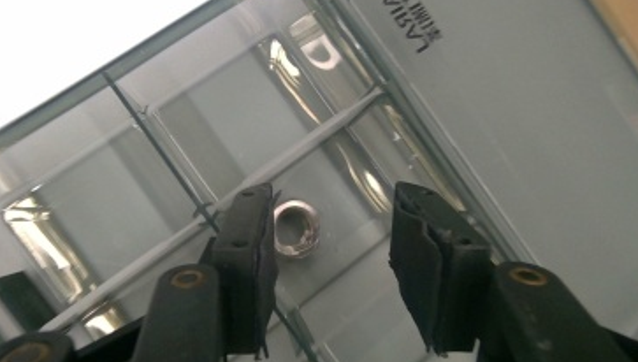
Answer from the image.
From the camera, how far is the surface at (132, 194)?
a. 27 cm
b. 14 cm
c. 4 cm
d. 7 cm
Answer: b.
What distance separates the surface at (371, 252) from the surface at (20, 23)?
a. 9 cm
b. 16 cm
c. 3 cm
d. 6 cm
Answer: b.
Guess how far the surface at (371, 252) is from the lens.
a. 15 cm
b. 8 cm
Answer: a.
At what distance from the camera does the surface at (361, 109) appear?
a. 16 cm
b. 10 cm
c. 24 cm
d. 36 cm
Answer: a.
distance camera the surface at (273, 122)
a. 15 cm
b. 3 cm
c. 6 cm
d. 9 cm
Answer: a.
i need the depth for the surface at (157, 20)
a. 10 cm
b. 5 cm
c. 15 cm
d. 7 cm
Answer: c.
